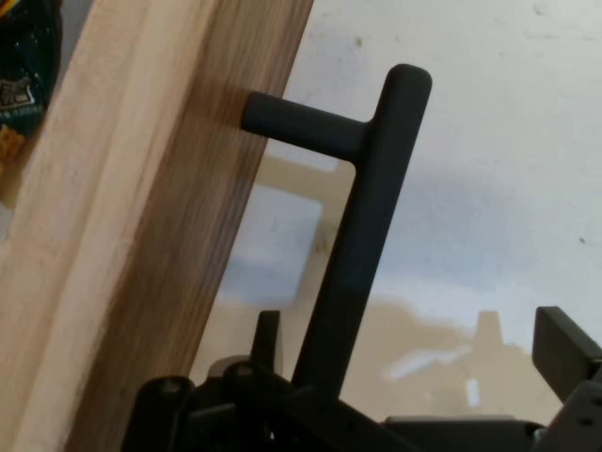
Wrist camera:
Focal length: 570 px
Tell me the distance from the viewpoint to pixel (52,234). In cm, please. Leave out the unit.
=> 11
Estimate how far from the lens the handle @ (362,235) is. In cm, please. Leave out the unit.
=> 17
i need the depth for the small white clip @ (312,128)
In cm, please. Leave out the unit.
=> no small white clip in this image
